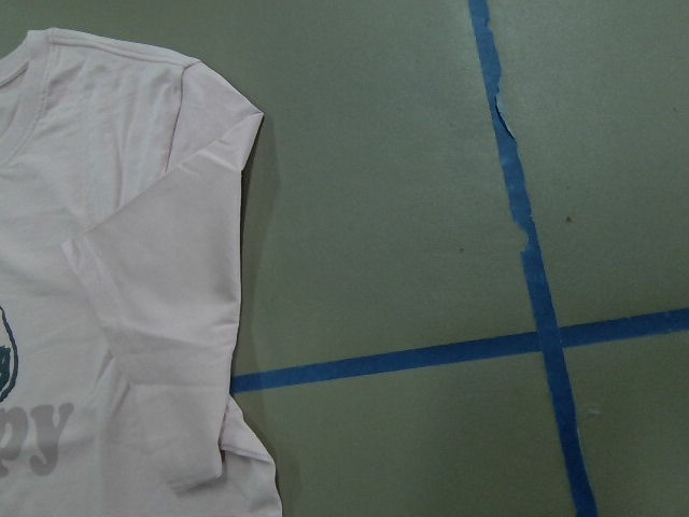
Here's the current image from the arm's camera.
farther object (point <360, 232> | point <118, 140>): point <118, 140>
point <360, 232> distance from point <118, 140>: 7.2 inches
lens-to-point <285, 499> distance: 10.7 inches
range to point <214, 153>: 12.2 inches
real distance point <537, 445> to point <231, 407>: 6.4 inches
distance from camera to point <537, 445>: 9.5 inches
